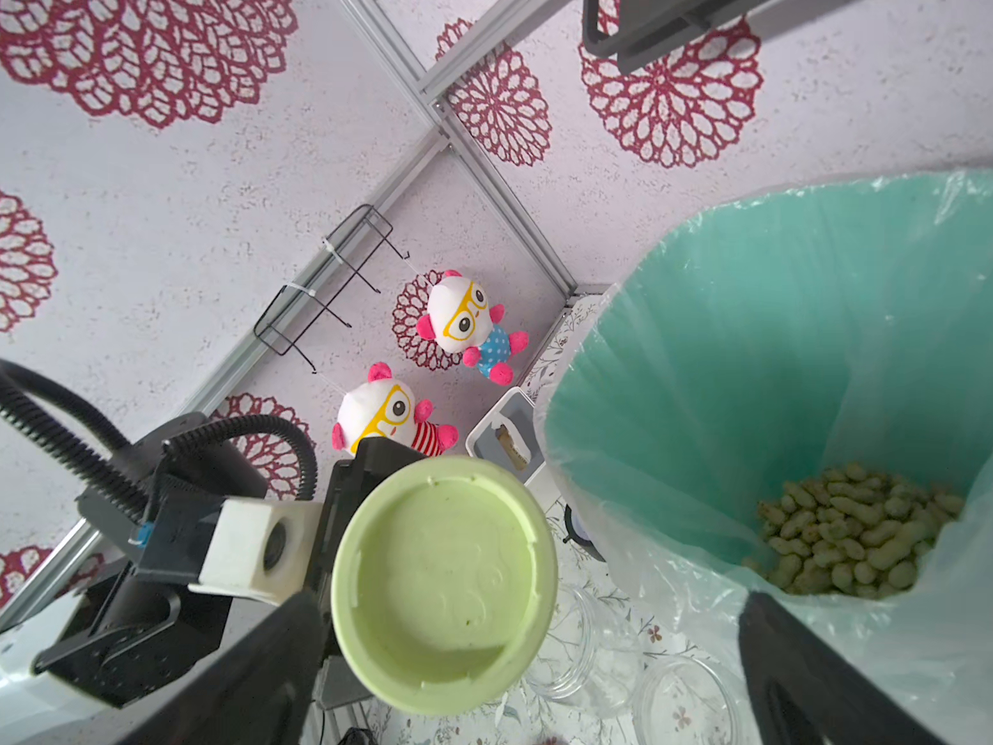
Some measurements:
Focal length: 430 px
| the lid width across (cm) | 7.3 |
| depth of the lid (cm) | 14.7 |
